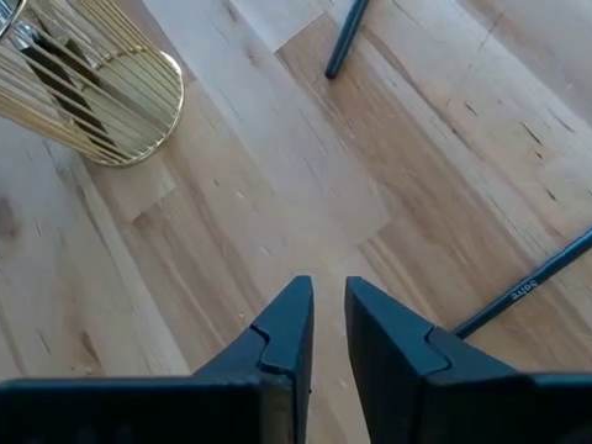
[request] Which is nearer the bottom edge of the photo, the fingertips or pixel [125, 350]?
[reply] pixel [125, 350]
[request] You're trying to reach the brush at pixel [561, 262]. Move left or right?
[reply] right
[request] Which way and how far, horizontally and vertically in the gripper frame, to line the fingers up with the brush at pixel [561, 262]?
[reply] 4.1 in right; 0.8 in down
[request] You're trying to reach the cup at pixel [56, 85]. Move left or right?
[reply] left
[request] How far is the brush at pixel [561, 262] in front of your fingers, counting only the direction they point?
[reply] 2.3 in
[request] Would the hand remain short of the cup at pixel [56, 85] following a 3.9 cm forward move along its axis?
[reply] yes
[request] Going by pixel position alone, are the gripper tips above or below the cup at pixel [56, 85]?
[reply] below
